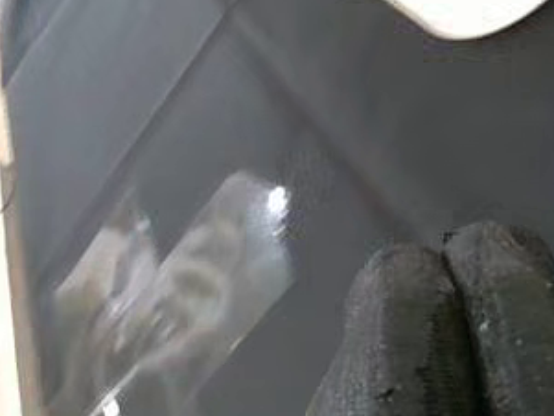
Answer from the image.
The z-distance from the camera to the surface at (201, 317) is 26.8 centimetres.
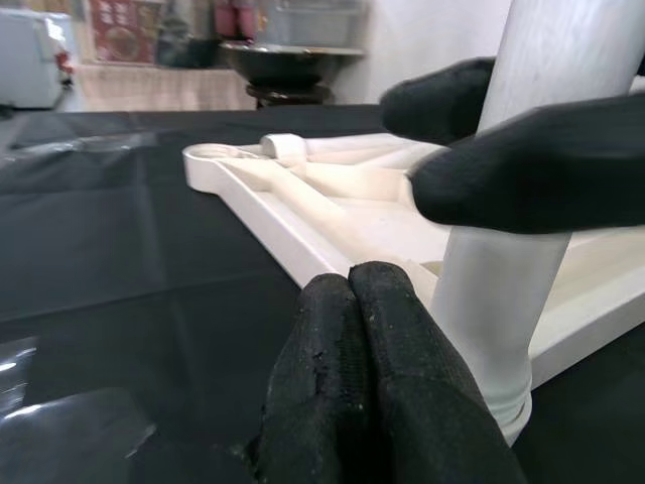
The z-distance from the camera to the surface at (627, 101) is 6.9 centimetres.
